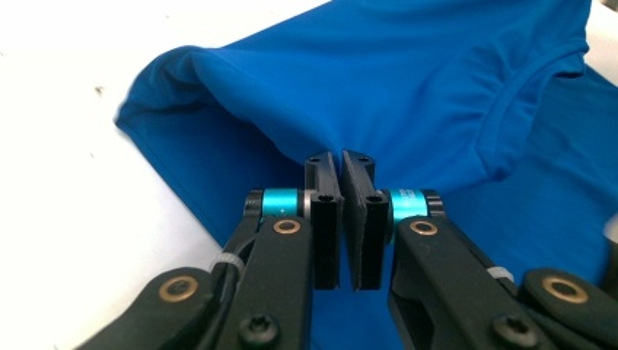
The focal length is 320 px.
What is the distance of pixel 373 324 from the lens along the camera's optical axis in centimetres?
12.8

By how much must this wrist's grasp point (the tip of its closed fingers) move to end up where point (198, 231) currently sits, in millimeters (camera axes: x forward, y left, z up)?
(38, 63, -21)

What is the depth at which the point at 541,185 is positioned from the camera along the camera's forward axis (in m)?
0.209

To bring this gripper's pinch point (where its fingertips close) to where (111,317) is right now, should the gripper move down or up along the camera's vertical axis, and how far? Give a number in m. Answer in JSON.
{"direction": "down", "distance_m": 0.051}

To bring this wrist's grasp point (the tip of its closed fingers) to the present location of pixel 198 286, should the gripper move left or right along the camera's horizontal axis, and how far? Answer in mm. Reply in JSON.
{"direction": "left", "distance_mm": 31}

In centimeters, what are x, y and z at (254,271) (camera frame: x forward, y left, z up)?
(6.0, 1.0, -1.9)

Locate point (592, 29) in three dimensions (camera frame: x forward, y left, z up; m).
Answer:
(0.347, -0.315, 0.159)

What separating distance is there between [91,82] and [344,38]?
0.517ft

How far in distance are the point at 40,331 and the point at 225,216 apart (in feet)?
0.264

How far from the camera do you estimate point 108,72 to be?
0.612 ft

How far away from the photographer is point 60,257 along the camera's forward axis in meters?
0.133

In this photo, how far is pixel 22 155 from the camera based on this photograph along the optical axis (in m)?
0.151

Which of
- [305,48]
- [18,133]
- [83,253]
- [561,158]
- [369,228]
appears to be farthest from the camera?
[561,158]

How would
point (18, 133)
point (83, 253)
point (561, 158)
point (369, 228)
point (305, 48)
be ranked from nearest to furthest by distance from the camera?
point (369, 228) → point (83, 253) → point (18, 133) → point (305, 48) → point (561, 158)

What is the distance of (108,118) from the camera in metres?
0.171

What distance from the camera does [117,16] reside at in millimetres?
211

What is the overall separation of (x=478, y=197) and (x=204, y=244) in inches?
6.28

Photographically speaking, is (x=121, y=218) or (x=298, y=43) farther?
(x=298, y=43)

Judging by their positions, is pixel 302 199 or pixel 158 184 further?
pixel 158 184

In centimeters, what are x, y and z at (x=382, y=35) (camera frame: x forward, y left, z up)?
(21.8, -5.2, 9.6)

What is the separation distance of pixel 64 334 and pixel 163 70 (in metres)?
0.125

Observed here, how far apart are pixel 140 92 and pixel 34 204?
0.240 feet

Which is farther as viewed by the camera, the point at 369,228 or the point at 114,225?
the point at 114,225

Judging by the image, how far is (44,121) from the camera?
162mm

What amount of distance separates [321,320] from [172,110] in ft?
0.438

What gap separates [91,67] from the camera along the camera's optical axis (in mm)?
186

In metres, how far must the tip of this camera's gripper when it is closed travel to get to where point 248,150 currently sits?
0.075
